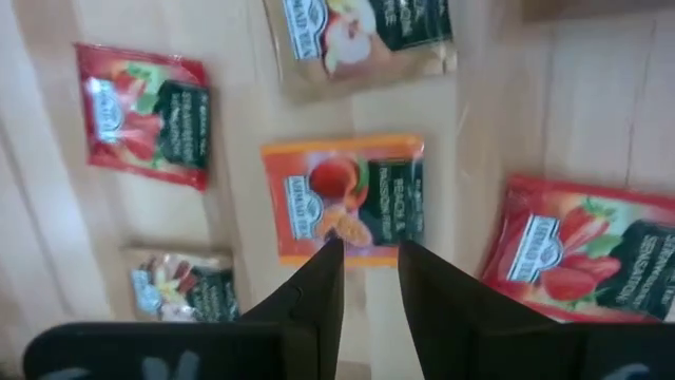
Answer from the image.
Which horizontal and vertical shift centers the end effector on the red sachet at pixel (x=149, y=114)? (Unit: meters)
0.108 left and 0.032 up
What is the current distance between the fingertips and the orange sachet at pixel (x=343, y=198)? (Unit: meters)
0.056
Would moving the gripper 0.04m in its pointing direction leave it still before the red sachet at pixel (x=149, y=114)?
Yep.
